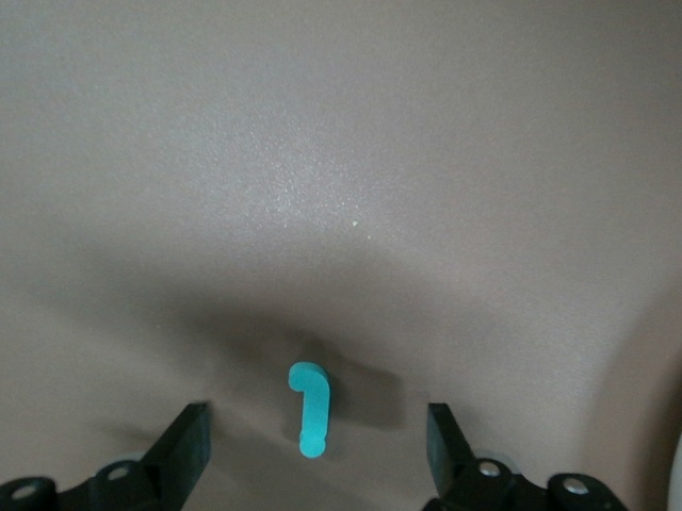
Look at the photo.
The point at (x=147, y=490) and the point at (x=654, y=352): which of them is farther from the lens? The point at (x=654, y=352)
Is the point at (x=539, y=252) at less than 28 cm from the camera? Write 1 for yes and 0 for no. 1
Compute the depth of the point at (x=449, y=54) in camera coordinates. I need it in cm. Around 15.7 cm
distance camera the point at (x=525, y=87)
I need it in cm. Around 16.0 cm
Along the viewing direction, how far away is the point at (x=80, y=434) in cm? Around 14.8 cm
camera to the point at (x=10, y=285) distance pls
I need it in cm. Around 14.4 cm
